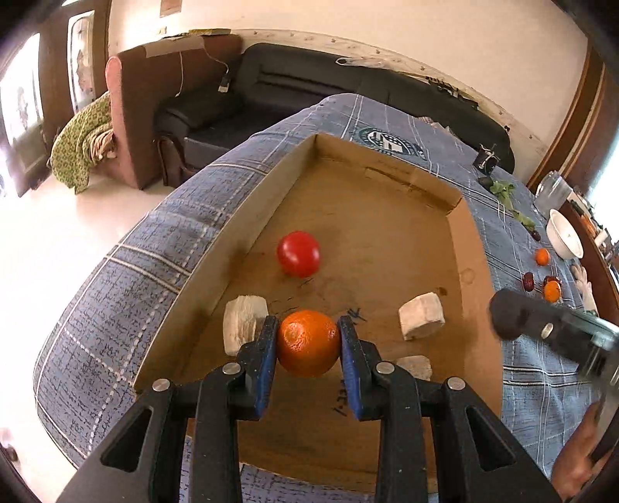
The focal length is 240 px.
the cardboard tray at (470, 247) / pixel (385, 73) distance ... 130 cm
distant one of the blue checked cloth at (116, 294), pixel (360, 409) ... the blue checked cloth at (116, 294)
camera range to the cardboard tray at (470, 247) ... 20 cm
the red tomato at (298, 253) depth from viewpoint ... 15 cm
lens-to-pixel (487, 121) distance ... 90 cm
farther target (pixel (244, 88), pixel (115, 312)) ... pixel (244, 88)
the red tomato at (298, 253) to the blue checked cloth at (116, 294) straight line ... 13 cm
